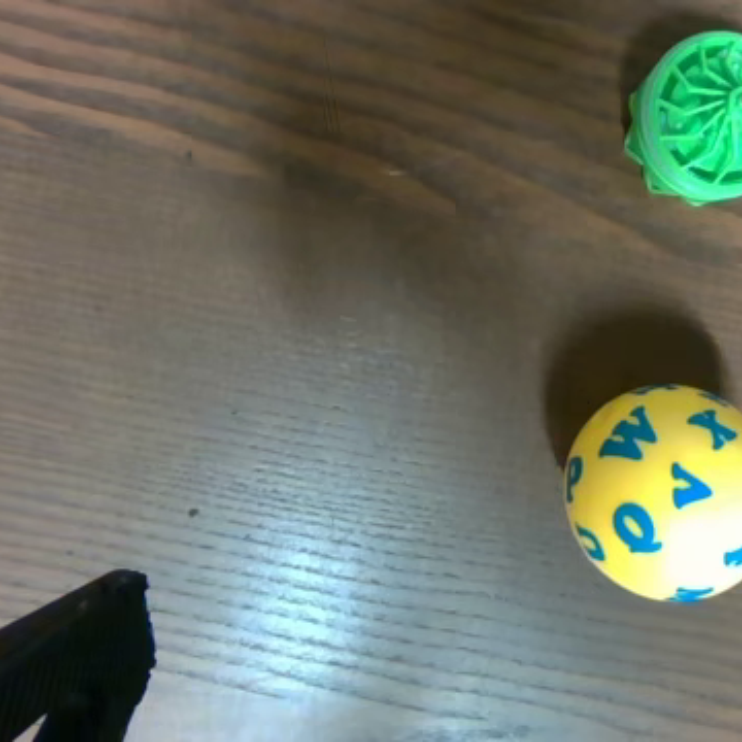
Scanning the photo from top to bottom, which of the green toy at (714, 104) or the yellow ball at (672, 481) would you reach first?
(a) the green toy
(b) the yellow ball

a

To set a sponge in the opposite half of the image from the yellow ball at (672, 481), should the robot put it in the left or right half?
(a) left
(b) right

a

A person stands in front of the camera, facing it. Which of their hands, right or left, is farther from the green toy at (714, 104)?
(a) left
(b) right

b

